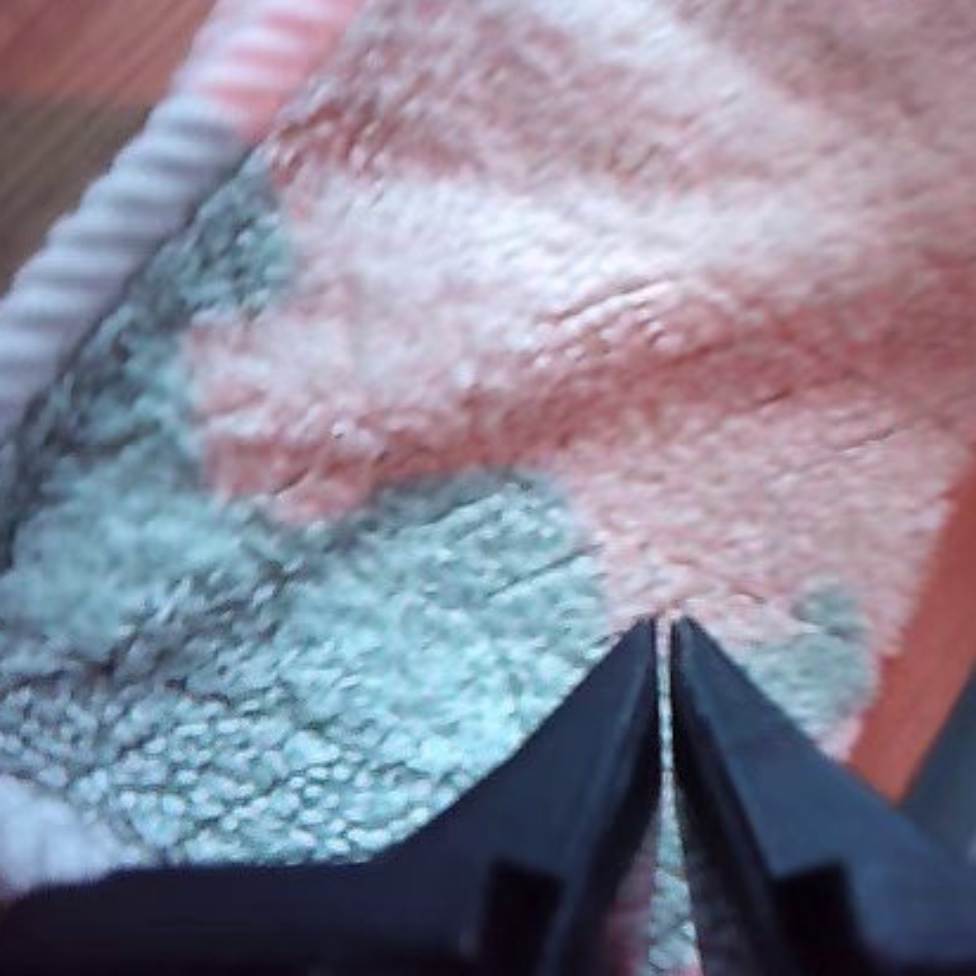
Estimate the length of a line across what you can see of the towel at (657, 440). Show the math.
True size ~ 13.2 cm
Endpoints: (275, 120), (905, 648)
Apparent size = sqrt((905 - 275)**2 + (648 - 120)**2) = 822 px
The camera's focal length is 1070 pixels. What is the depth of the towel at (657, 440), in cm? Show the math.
Depth = focal length * true size / apparent size = 1070 * 13.2 / 822 = 17.2 cm
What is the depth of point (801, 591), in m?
0.179
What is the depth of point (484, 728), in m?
0.157
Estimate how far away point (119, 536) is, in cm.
14.0
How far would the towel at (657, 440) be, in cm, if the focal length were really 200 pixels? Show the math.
Depth = focal length * true size / apparent size = 200 * 13.2 / 822 = 3.2 cm
